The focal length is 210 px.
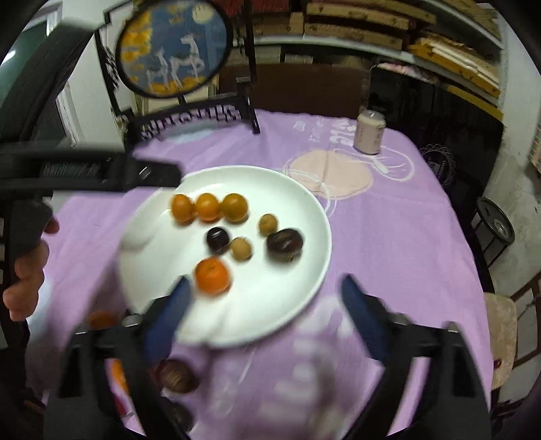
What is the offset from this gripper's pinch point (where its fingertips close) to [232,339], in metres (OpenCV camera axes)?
(-0.030, 0.059, 0.018)

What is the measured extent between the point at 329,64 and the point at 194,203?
3.685ft

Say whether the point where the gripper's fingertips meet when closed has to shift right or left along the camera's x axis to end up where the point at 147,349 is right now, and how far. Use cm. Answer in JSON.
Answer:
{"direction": "left", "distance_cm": 4.9}

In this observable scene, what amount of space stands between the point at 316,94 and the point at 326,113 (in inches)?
4.68

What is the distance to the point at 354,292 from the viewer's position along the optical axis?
9.7cm

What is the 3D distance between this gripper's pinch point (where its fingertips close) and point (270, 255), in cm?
10.6

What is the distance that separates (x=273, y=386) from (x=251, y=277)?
0.117m

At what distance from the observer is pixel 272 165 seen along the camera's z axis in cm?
38.1

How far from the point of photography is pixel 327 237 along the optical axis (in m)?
0.216

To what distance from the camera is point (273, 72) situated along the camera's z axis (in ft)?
3.060

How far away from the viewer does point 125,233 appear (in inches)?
8.85

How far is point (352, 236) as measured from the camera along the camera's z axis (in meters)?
0.252

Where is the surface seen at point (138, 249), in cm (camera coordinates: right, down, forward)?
(-16.8, 3.6, 23.1)

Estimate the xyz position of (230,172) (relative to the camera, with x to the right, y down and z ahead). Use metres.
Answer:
(-0.058, -0.076, 0.316)

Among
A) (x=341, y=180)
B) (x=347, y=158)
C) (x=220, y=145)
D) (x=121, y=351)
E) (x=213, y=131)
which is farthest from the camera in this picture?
(x=213, y=131)

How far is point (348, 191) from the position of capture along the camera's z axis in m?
0.314

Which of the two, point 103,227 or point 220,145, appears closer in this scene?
point 103,227

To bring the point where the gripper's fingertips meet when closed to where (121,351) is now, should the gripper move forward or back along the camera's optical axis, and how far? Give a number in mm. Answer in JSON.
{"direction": "back", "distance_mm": 77}

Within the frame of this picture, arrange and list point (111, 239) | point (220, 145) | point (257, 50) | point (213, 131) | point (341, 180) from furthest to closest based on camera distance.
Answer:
point (257, 50), point (213, 131), point (220, 145), point (341, 180), point (111, 239)

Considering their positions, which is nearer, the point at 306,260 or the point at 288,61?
the point at 306,260

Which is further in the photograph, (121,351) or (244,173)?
(244,173)

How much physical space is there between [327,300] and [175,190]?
260mm

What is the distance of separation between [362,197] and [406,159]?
0.714ft

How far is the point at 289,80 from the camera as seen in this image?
94.4 cm

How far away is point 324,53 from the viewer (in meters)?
0.843

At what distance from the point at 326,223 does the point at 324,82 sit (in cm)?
102.6

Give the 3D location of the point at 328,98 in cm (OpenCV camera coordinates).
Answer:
(32.9, -66.2, 94.9)
